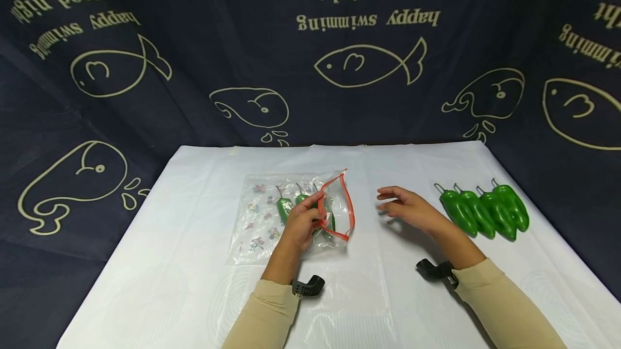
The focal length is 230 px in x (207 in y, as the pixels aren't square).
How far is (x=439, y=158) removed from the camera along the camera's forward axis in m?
0.674

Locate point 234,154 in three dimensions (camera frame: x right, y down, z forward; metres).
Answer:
(-0.244, -0.075, 0.735)

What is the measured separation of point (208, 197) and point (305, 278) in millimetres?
348

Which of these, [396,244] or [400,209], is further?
[396,244]

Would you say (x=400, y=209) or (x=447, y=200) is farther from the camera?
(x=447, y=200)

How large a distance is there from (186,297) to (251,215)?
218mm

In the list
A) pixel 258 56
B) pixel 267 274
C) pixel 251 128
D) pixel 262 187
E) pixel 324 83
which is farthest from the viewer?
pixel 251 128

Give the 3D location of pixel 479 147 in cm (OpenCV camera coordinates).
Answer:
(51.9, -9.5, 69.7)

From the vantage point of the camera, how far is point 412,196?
45.3 cm

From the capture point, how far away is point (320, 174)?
624mm

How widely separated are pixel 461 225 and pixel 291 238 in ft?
1.265

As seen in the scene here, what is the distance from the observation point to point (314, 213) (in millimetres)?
445

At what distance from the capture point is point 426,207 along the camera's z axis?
41.4 cm

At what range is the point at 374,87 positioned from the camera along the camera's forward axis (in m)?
0.534

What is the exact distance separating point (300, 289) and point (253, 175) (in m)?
0.357

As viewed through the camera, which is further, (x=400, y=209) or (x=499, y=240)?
(x=499, y=240)

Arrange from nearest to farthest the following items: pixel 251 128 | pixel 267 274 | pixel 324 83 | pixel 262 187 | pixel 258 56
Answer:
pixel 267 274 → pixel 258 56 → pixel 324 83 → pixel 262 187 → pixel 251 128

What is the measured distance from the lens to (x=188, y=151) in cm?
76.0

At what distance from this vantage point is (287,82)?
0.530m

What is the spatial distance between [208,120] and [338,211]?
468 mm

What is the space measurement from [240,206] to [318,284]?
0.287 meters

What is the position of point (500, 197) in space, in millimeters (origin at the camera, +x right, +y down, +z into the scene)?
(449, 60, 536)

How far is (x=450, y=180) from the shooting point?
0.609m
